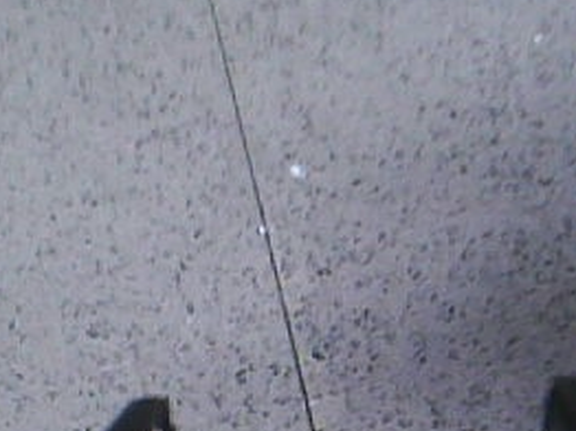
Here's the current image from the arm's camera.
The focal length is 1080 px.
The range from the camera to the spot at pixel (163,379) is 32.1 cm.
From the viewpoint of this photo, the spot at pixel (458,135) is 32.3 cm away.
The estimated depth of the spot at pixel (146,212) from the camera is 33.3 cm.
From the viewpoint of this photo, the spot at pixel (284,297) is 32.1 cm away.
